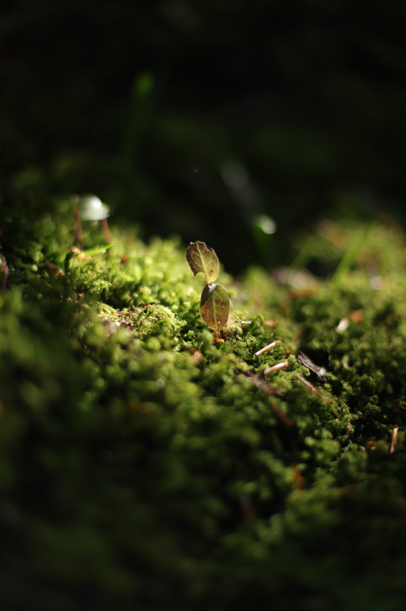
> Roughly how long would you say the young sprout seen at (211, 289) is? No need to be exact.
1 inch
